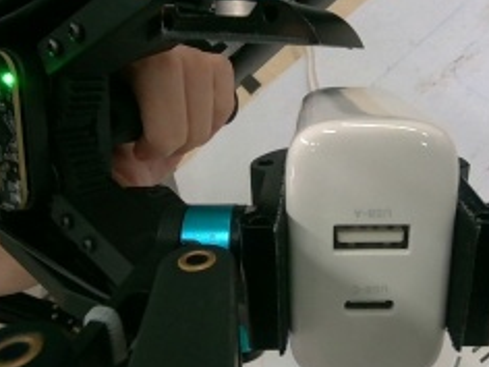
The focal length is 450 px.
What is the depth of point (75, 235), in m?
0.14
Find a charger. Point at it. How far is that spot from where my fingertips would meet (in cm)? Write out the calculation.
Where the fingertips would meet: pixel (343, 185), depth ≈ 11.2 cm
Charger: pixel (371, 183), depth ≈ 8.0 cm
Forward = object depth − fingertip depth = 8.0 − 11.2 = -3.2 cm
Right of the fingertips ≈ 0.2 cm
Down from the fingertips ≈ -0.2 cm
Distance = √(forward² + right² + down²) = √((-3.2)² + 0.2² + (-0.2)²) = 3.2 cm
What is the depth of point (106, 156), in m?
0.15
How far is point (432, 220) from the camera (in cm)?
8.1
